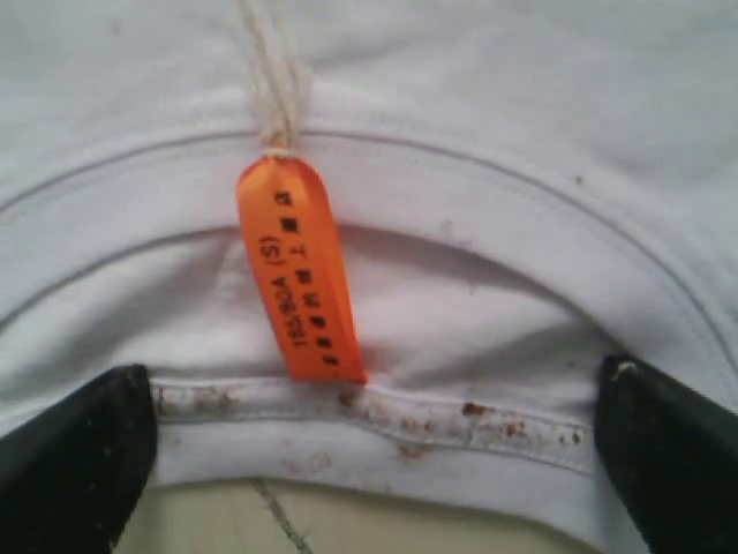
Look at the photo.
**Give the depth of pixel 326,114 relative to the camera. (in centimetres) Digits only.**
11.1

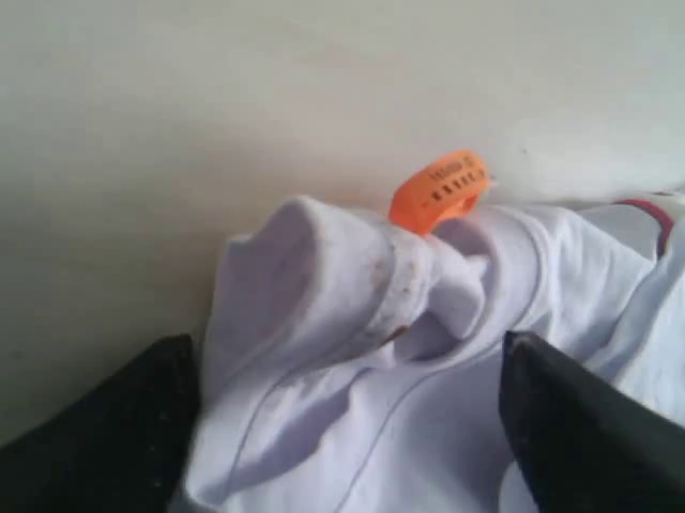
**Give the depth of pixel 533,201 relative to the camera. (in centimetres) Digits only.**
23.8

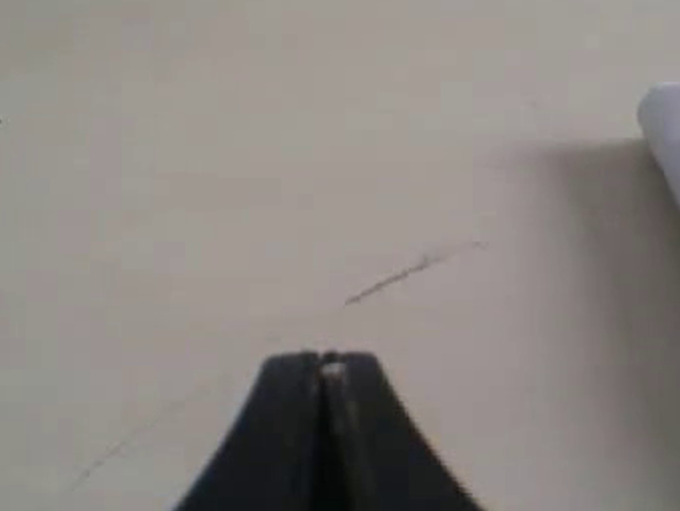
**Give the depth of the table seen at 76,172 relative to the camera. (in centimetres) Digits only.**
47.1

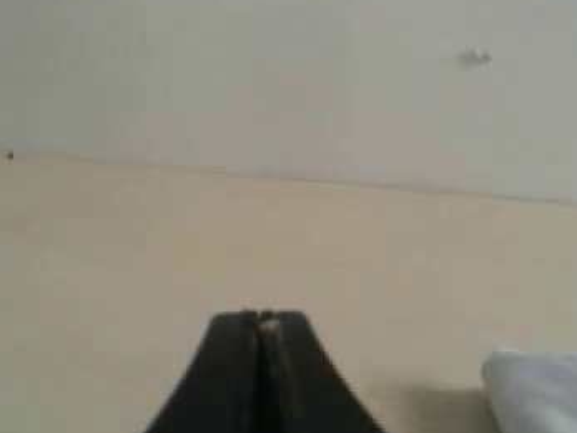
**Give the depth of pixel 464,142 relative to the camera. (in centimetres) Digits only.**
70.2

